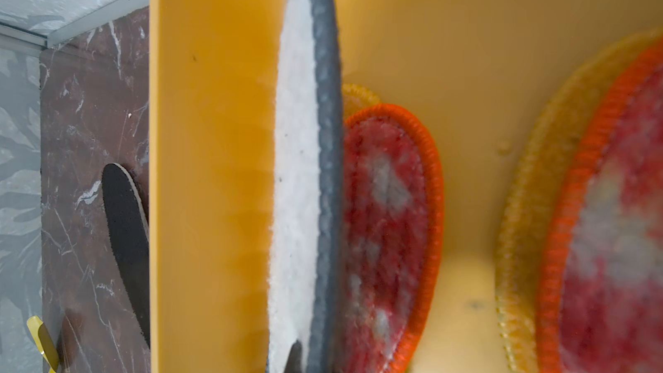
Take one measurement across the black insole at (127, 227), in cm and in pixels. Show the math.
Real span: about 17.0 cm
Endpoints: (117, 164), (147, 344)
Span in pixels = sqrt((147 - 117)^2 + (344 - 164)^2) = 182 px
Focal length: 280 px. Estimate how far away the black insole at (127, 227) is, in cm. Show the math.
Distance from the camera = focal length * real span / span in pixels = 280 * 17.0 / 182 = 26.2 cm
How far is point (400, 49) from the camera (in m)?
0.122
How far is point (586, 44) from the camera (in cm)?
8.9
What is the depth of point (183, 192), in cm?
12.6
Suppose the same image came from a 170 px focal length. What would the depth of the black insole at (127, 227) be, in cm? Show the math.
Distance from the camera = focal length * real span / span in pixels = 170 * 17.0 / 182 = 15.9 cm
